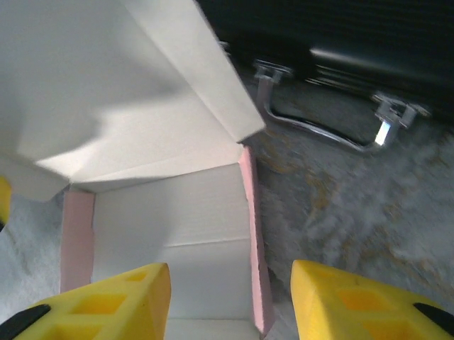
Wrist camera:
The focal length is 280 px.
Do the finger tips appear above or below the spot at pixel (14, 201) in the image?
Below.
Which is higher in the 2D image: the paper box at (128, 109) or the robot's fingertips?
The paper box at (128, 109).
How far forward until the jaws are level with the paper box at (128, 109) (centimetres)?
About 11.0 centimetres.
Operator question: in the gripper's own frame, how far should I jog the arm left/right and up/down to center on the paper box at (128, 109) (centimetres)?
Left: 6.5 centimetres, up: 3.1 centimetres.
